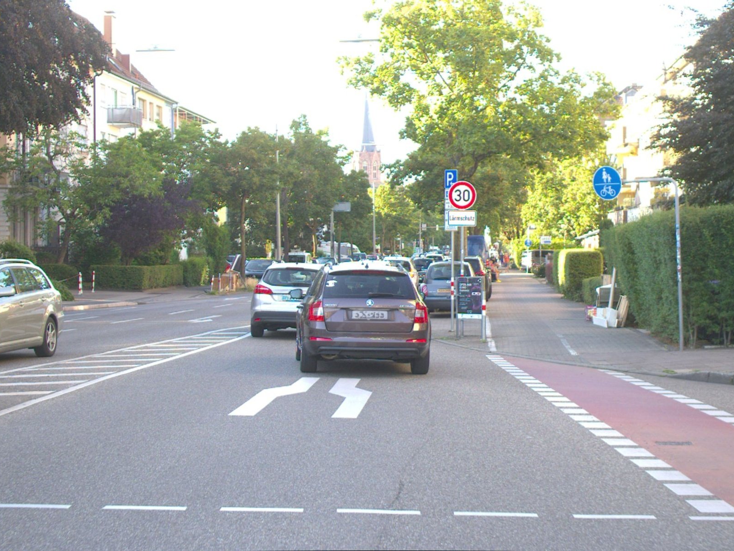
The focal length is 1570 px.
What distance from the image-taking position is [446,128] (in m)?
48.9

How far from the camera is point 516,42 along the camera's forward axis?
46576 millimetres

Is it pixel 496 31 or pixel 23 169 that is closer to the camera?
pixel 496 31

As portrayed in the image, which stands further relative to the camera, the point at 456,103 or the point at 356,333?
the point at 456,103

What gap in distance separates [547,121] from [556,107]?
398 centimetres

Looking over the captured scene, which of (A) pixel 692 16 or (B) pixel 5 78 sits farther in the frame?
(B) pixel 5 78

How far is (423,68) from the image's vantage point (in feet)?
172

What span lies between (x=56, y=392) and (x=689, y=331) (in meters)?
13.8

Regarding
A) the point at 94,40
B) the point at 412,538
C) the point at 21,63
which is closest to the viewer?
the point at 412,538

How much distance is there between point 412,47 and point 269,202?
105 ft

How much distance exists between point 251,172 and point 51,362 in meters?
52.5

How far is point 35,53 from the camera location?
138 ft

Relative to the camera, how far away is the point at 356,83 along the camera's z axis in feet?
164

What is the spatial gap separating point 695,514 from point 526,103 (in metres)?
38.9

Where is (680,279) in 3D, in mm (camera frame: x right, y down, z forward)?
(5485, 74, 27501)

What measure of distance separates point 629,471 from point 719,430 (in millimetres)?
3291

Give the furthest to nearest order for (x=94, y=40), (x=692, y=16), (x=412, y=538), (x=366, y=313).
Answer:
(x=94, y=40)
(x=692, y=16)
(x=366, y=313)
(x=412, y=538)

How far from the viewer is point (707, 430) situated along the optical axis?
1494 cm

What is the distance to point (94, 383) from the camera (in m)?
19.0

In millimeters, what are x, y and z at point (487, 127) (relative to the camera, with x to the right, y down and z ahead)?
(3392, -4133, 44181)

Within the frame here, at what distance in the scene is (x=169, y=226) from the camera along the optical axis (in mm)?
70817

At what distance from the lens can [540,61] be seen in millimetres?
45770

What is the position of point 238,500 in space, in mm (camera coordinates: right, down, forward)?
(-820, 1426, 10054)
